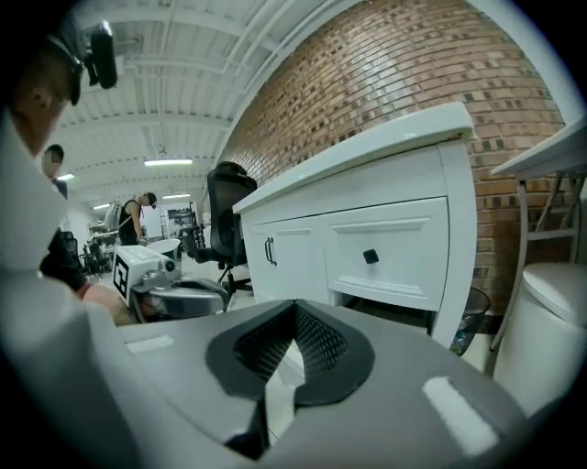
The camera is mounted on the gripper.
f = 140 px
<question>For this image, determine the depth of the surface at (371, 179). (Unit: inches) Digits only.</question>
<answer>9.8</answer>
<question>how far away is the office chair near (225, 214) from the camera in this shot
(Unit: inches) Digits only.</question>
<answer>37.5</answer>
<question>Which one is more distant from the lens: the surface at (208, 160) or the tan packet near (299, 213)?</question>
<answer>No tan packet in view</answer>
